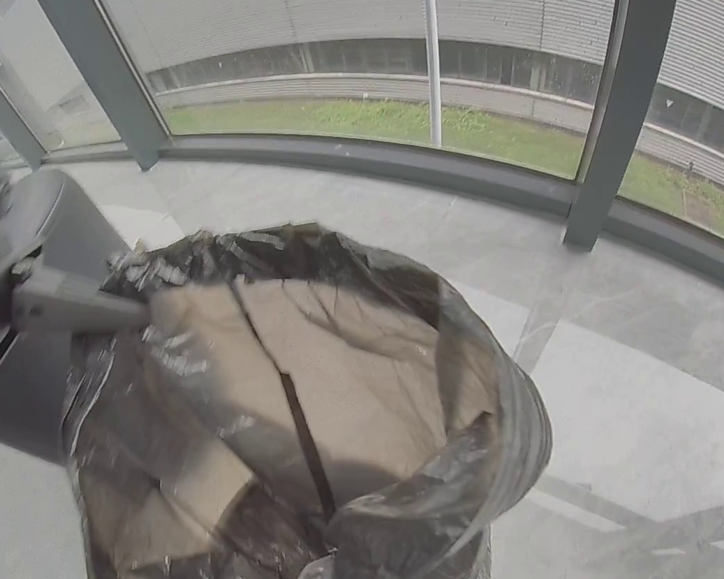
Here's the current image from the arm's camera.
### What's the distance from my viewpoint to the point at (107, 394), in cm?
14.8 centimetres

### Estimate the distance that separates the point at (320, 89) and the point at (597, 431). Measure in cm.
101.1 centimetres

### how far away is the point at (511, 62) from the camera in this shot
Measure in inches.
27.2 inches

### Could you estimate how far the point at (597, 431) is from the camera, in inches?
19.3 inches

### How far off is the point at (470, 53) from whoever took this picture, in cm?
71.8 centimetres

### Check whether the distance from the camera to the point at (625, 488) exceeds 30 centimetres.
yes

